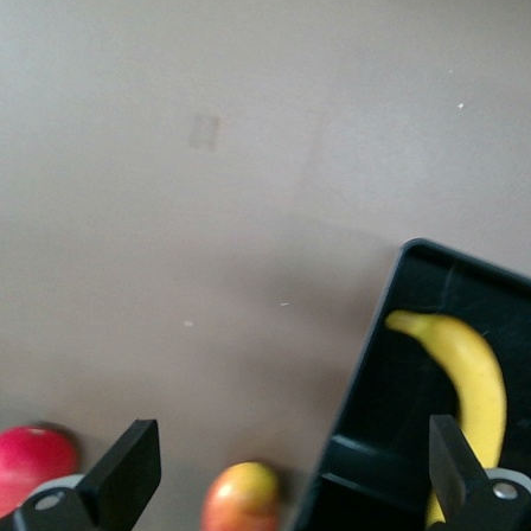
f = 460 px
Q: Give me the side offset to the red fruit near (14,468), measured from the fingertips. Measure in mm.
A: My estimate is 245 millimetres to the left.
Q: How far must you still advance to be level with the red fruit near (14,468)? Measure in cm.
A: That'd be 20 centimetres.
